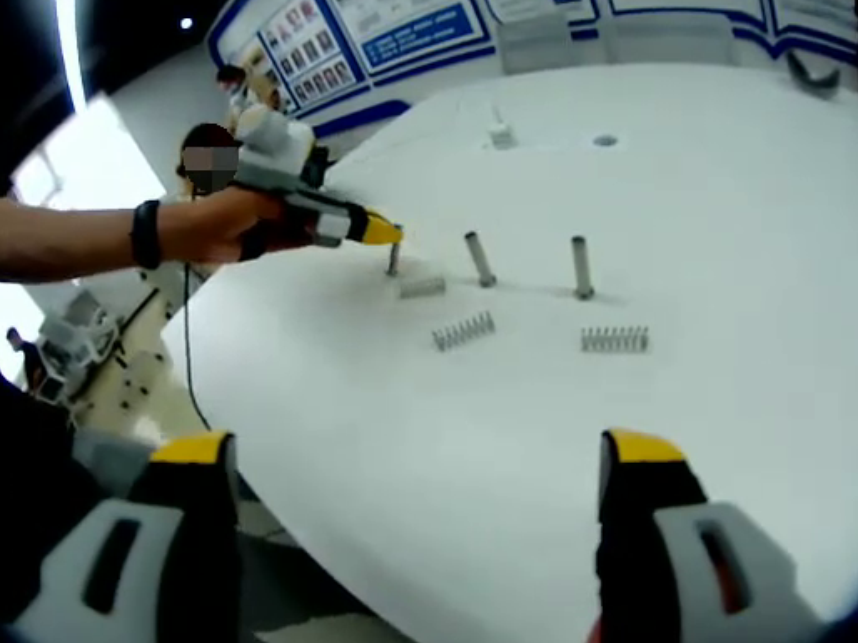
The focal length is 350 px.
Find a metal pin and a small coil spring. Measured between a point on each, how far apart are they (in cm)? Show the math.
Metal pin: at (471, 237), depth: about 29.6 cm
Small coil spring: at (474, 326), depth: about 29.0 cm
Difference across the image: about 7.5 cm
Depth difference = 29.6 - 29.0 = 0.6 cm
Distance = sqrt(difference across the image^2 + depth difference^2) = sqrt(7.5^2 + 0.6^2) = 7.5 cm
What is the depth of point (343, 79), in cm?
278.5
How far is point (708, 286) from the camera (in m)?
0.215
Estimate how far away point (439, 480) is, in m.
0.203
